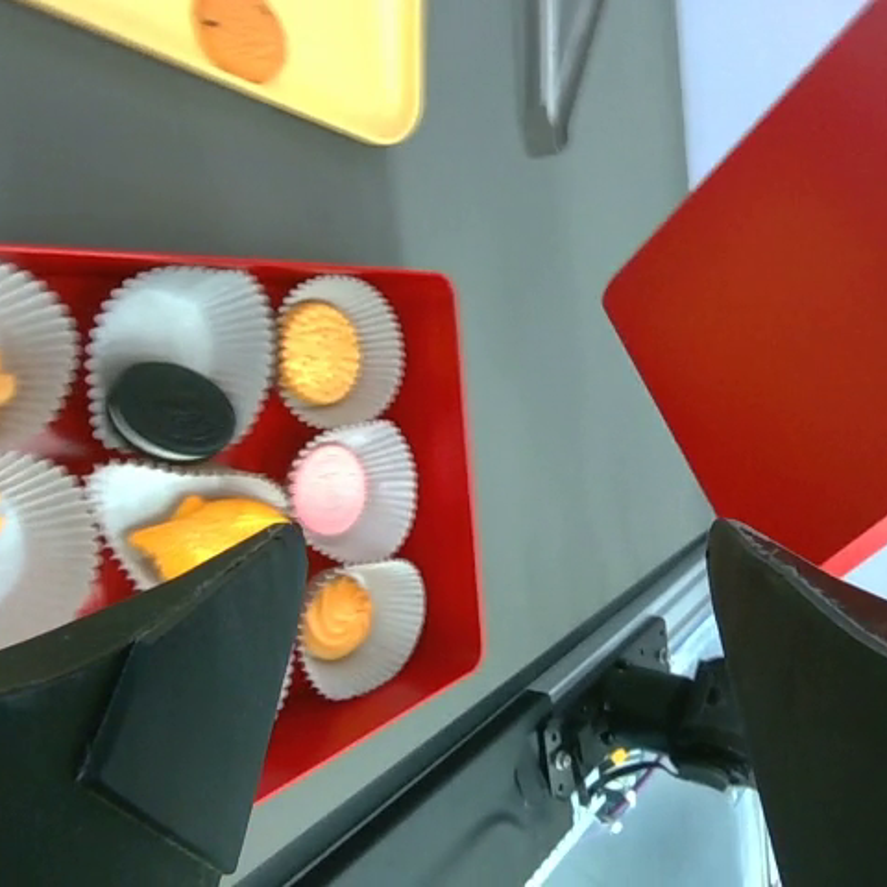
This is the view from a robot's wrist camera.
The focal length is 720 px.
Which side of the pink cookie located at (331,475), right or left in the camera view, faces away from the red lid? Left
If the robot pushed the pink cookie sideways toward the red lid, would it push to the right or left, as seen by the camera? Right
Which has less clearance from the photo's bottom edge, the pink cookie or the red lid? The pink cookie
